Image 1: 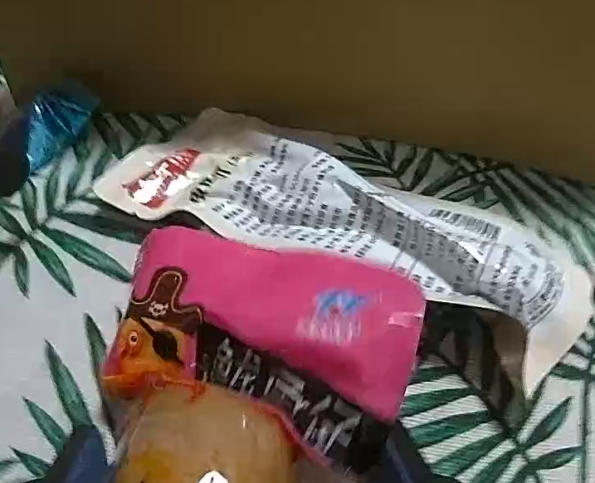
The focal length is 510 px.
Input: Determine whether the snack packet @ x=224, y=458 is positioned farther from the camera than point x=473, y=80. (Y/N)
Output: N.
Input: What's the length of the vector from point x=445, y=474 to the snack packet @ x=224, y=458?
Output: 6.1 cm.
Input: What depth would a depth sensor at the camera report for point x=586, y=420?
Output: 12.6 cm.
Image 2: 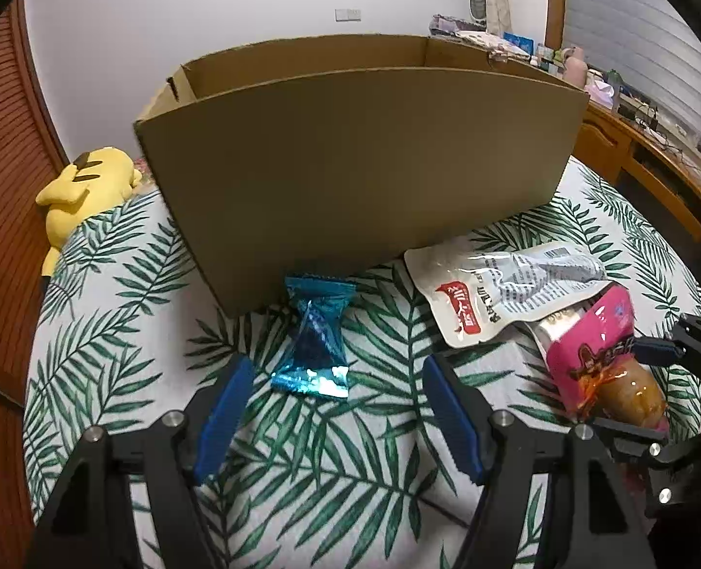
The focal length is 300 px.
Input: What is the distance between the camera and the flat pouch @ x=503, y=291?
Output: 16.4 cm.
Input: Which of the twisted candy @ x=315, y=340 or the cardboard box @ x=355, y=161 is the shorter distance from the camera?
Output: The cardboard box.
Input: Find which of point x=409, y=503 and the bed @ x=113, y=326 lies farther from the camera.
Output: The bed @ x=113, y=326.
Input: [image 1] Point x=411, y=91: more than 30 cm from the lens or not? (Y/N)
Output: N.
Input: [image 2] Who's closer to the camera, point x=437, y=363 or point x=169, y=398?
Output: Point x=437, y=363.
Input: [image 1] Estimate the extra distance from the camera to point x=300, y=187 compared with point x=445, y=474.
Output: 5.2 cm.
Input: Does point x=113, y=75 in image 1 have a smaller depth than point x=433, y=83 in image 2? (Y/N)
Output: N.
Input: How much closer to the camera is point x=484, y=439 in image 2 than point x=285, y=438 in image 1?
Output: 3.3 cm.
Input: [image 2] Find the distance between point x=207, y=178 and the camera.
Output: 9.8 cm.
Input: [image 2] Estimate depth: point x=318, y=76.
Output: 8.5 cm.
